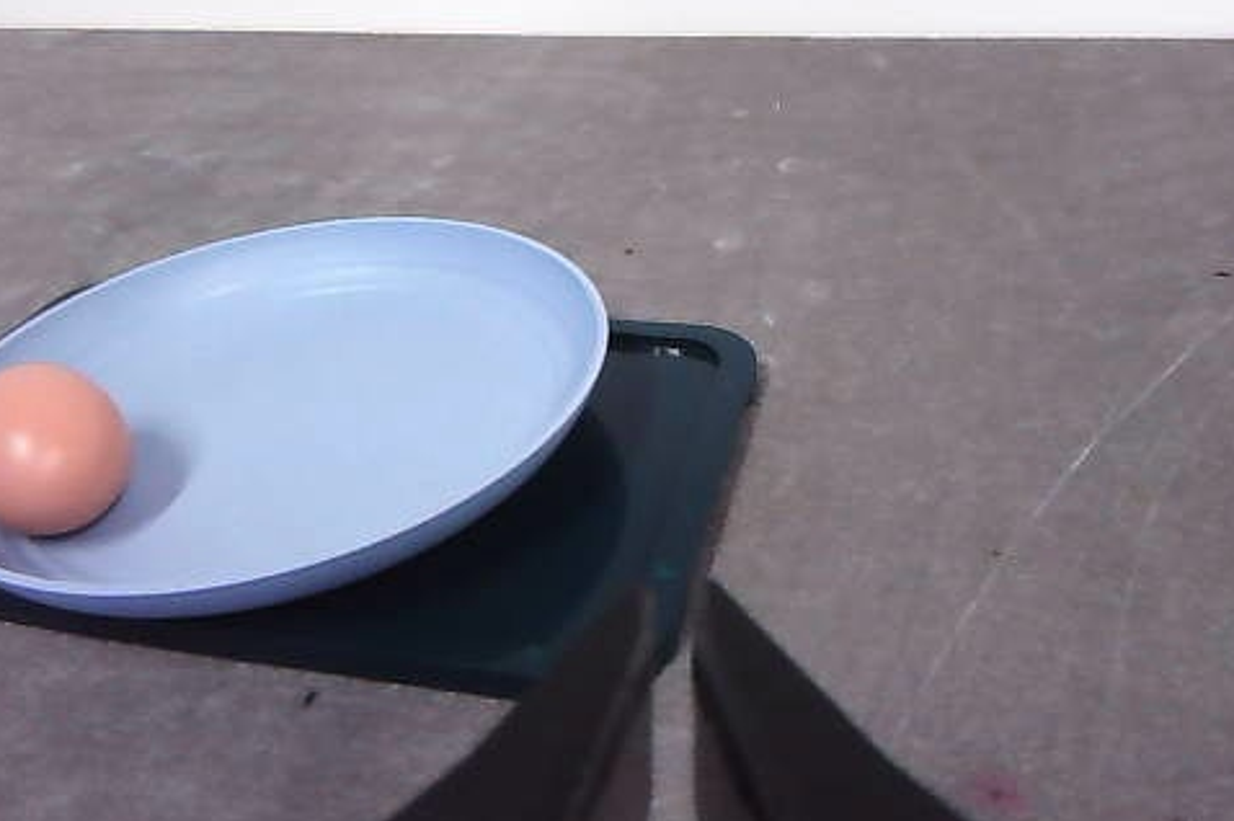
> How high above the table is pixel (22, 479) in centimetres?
3.5
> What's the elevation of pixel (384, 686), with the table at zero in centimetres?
0.0
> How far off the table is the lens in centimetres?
21.7
